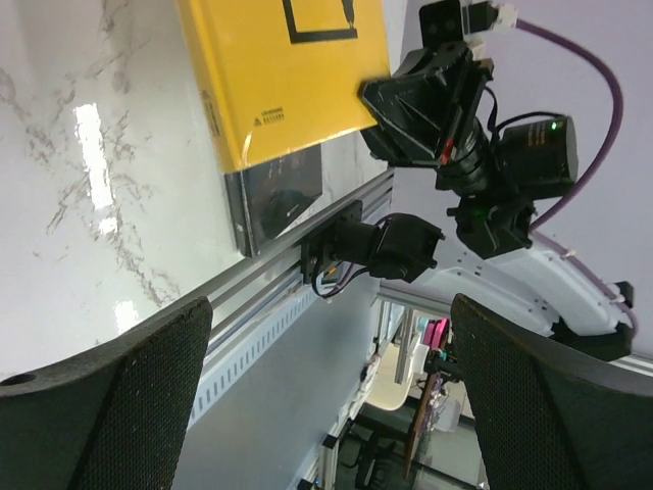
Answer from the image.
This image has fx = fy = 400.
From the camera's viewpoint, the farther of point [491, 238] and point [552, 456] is point [491, 238].
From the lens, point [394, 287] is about ninety-five centimetres away.
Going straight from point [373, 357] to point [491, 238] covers seventy-two centimetres.
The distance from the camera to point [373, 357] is one hundred six centimetres.
